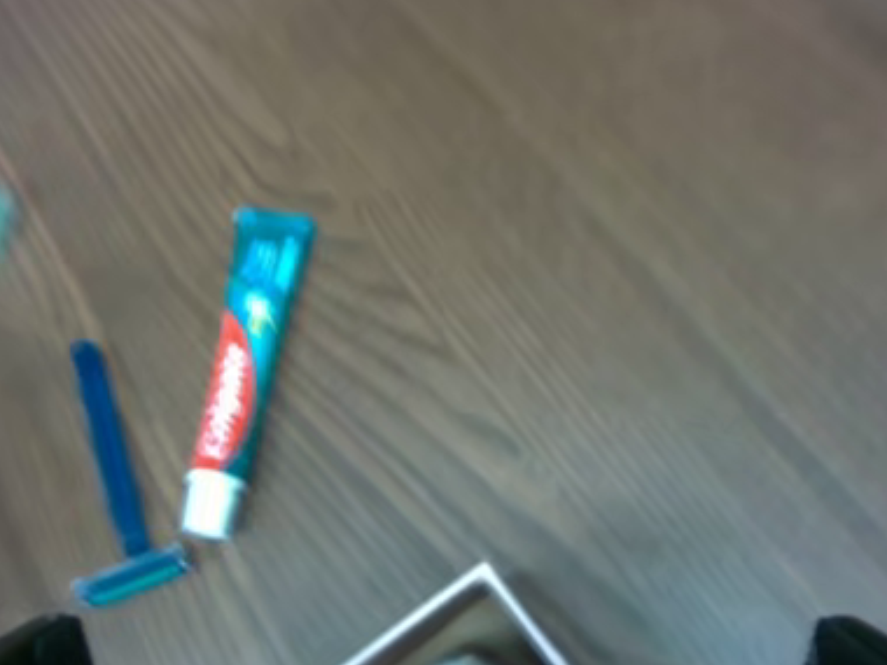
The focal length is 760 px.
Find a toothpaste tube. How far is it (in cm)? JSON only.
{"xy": [274, 234], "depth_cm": 34.0}
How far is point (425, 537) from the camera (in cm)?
30.1
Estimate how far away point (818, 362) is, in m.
0.308
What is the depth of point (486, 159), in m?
0.352
